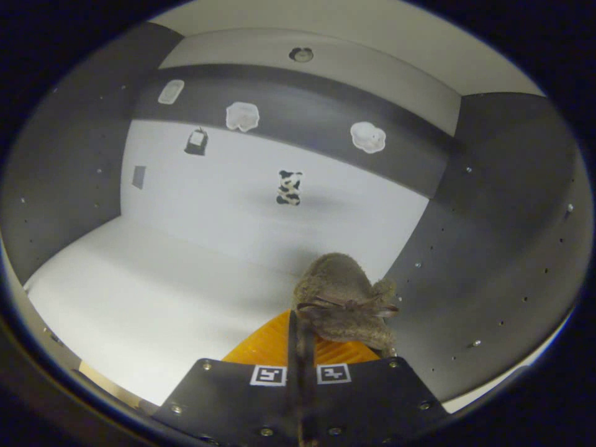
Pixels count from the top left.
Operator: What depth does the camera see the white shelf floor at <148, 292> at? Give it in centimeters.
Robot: 18.3 cm
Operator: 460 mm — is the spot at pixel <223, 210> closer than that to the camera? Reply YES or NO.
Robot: YES
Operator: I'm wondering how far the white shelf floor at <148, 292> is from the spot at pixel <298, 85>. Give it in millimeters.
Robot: 347 mm
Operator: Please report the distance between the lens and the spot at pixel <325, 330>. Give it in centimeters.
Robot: 9.6 cm
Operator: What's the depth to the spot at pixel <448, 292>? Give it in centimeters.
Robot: 16.3 cm
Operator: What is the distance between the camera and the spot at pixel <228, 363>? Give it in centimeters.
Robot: 6.0 cm
